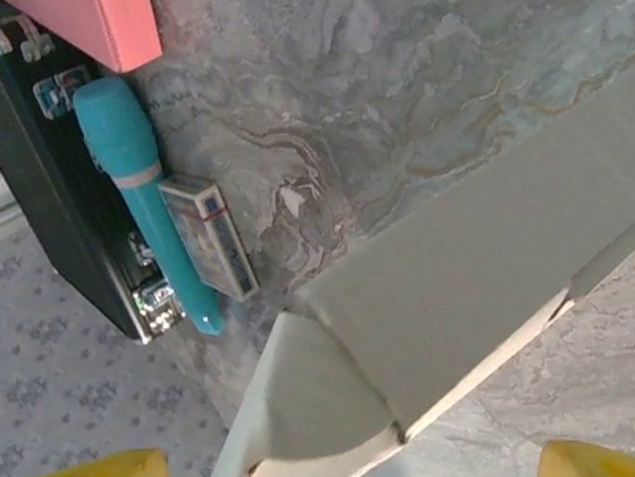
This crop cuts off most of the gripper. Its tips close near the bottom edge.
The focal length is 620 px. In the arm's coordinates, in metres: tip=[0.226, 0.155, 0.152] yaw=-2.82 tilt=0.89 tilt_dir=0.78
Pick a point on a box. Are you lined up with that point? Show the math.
Box: at (504, 243)
Where the gripper would land if lowered straight down: (390, 442)
Gap right in the picture ≈ -0.009 m (measured parallel to the ground, though from here the point appears right of the landing spot)
Gap up in the picture ≈ 0.012 m
Picture right, in the arm's axes = (cos(yaw), sin(yaw)) = (cos(-2.82), sin(-2.82)) = (-0.949, -0.316)
Picture up, in the arm's axes = (-sin(yaw), cos(yaw)) = (0.316, -0.949)
Move = gap right * picture right + gap up * picture up = -0.009 * (-0.949, -0.316) + 0.012 * (0.316, -0.949) = (0.012, -0.009) m
New position = tip + move = (0.226, 0.155) + (0.012, -0.009) = (0.238, 0.146) m
Length of the move = sqrt(0.012^2 + (-0.009)^2) = 0.015 m
Lined up (within 0.02 m)? 0.015 < 0.02, so yes
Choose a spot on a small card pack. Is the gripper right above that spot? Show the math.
Small card pack: at (211, 243)
Where the gripper would land if lowered straight down: (390, 442)
Gap right in the picture ≈ -0.259 m
Gap up in the picture ≈ -0.212 m (measured parallel to the ground, though from here the point appears above the landing spot)
Picture right, in the arm's axes = (cos(yaw), sin(yaw)) = (cos(-2.82), sin(-2.82)) = (-0.949, -0.316)
Picture up, in the arm's axes = (-sin(yaw), cos(yaw)) = (0.316, -0.949)
Move = gap right * picture right + gap up * picture up = -0.259 * (-0.949, -0.316) + (-0.212) * (0.316, -0.949) = (0.179, 0.283) m
New position = tip + move = (0.226, 0.155) + (0.179, 0.283) = (0.405, 0.438) m
Length of the move = sqrt(0.179^2 + 0.283^2) = 0.335 m
Lined up (within 0.02 m)? 0.335 >= 0.02, so no
